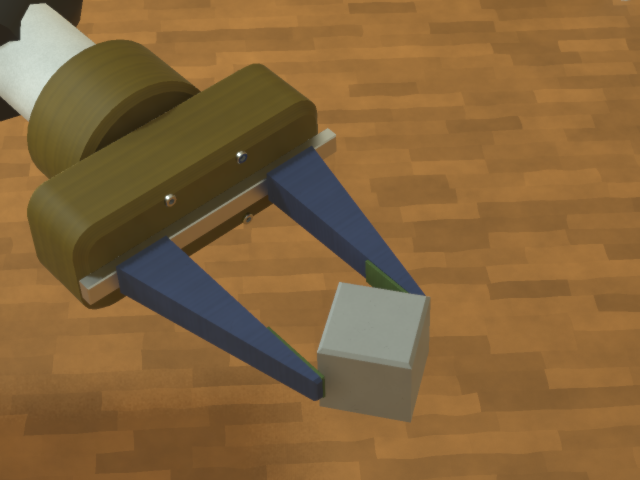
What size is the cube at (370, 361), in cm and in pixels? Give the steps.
True size ≈ 4.4 cm
Edges: (361, 413), (384, 289)
Size in the image = √((384 - 361)² + (413 - 289)²) = 126 px
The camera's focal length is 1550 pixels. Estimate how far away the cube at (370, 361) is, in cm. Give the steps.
Distance = focal length · true size / size in the image = 1550 · 4.4 / 126 = 54.1 cm
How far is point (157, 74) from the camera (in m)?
0.606
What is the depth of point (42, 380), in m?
1.515
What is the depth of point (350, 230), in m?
0.578
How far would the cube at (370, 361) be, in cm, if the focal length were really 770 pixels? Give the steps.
Distance = focal length · true size / size in the image = 770 · 4.4 / 126 = 26.9 cm
